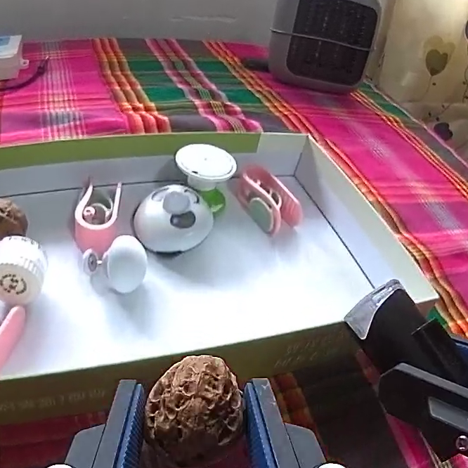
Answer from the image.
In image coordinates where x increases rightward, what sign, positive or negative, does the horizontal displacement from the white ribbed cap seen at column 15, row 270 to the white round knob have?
positive

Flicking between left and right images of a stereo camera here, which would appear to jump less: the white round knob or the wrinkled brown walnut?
the white round knob

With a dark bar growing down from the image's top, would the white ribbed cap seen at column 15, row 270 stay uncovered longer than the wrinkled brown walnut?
no

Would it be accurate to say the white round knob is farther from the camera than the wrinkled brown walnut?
yes

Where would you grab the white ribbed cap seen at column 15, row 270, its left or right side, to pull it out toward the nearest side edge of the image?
left

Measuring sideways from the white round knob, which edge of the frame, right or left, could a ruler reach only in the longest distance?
right

